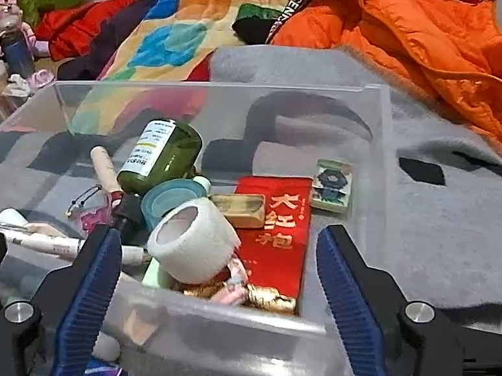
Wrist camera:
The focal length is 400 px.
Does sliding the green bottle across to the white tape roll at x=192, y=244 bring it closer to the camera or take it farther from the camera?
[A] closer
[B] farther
[A] closer
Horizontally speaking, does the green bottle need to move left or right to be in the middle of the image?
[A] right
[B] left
[A] right
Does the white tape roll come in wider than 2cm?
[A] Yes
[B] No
[A] Yes
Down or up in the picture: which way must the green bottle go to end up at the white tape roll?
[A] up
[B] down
[B] down
